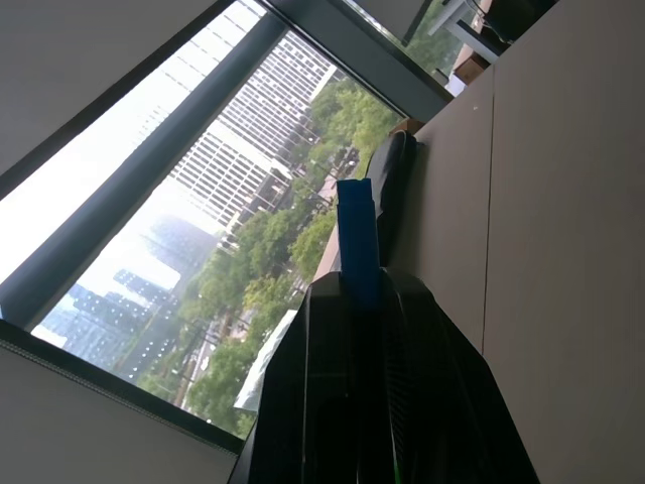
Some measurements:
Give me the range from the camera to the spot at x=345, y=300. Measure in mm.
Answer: 77 mm
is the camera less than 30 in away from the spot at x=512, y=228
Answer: yes
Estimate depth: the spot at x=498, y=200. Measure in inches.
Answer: 13.5 in
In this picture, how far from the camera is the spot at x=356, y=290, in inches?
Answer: 3.5 in
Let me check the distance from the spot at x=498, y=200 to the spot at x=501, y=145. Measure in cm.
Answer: 7.8 cm
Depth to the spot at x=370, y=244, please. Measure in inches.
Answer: 3.6 in
